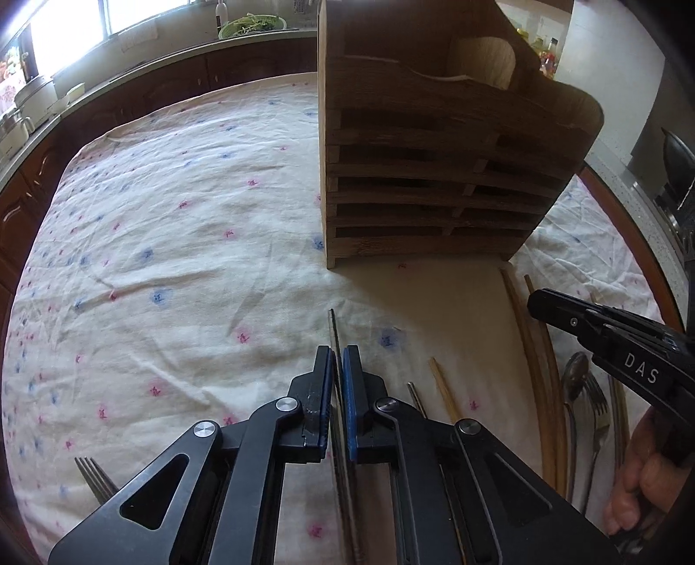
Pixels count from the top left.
Does this frame include the tablecloth?
=> Yes.
Can you tell how far the metal chopstick at x=333, y=330 is from the camera? A rough figure will do.
=> 0.14 m.
how much farther is point x=536, y=268 compared to point x=214, y=407
A rough figure will do.
=> 0.06 m.
Find a wooden rack. Give the pixel, then the depth in m.
=> x=435, y=174, 0.11 m
